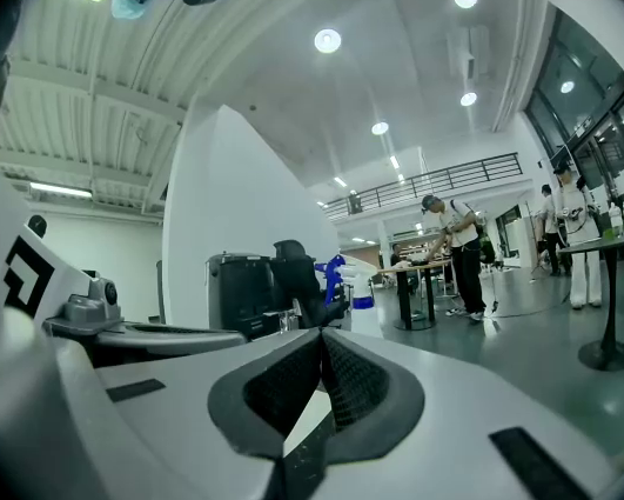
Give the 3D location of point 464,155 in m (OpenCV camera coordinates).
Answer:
(5.006, -3.096, 4.217)

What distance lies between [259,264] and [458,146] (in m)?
7.058

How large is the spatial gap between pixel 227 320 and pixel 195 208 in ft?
2.858

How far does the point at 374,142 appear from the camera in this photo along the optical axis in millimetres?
5574

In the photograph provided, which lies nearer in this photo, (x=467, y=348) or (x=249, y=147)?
(x=467, y=348)

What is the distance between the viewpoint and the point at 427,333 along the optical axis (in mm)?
1583

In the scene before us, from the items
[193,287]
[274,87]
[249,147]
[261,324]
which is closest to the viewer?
[193,287]

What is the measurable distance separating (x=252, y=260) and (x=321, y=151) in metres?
6.032

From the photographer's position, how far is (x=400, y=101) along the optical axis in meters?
3.961

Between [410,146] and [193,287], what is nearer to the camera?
[193,287]

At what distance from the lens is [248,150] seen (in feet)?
8.298

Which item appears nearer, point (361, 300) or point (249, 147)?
point (361, 300)

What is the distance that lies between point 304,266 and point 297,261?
6.9cm

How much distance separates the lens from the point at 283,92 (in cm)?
376.7

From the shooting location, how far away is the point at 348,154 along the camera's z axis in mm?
6207

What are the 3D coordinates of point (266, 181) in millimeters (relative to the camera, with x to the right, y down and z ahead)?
(-749, -1095, 2718)

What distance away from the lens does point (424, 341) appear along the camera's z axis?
1422 mm

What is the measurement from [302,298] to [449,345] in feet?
4.565

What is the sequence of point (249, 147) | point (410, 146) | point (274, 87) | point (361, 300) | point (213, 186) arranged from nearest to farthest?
point (361, 300)
point (213, 186)
point (249, 147)
point (274, 87)
point (410, 146)

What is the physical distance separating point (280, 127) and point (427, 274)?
5.785 meters

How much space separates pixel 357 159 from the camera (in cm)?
639.6

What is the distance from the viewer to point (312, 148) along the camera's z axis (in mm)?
6026

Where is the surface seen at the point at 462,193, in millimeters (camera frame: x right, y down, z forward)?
(4419, -1649, 4064)
